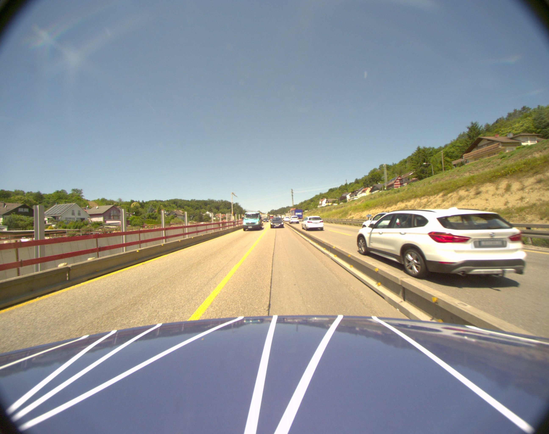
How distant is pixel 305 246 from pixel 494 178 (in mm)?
19098

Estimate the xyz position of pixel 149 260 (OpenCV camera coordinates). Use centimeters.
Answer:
(-503, 163, 771)

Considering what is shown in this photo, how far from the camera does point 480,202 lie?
15291mm

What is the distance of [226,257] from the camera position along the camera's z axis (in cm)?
832

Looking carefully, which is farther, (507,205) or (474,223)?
(507,205)

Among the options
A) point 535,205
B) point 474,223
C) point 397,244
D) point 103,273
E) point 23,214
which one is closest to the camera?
point 474,223

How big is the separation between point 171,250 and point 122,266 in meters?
2.86

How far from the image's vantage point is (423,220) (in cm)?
437

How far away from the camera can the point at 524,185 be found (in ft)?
45.0

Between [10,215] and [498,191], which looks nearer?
[498,191]

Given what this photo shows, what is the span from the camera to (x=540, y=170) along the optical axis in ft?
45.6

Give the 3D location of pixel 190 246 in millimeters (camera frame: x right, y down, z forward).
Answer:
(-4957, 1577, 11191)

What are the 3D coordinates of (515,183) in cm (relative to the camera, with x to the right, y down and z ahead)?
(1812, -271, 1455)

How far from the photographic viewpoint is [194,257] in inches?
340

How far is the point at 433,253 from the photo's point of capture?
149 inches

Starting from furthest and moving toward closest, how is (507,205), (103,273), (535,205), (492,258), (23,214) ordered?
(23,214), (507,205), (535,205), (103,273), (492,258)

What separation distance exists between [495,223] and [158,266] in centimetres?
891

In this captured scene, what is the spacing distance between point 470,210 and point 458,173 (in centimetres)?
3194

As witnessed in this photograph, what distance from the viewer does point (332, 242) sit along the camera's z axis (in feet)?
37.2

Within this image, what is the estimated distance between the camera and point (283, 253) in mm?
8805

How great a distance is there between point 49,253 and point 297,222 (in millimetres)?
38851

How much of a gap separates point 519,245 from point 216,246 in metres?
11.2

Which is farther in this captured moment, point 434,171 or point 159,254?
point 434,171
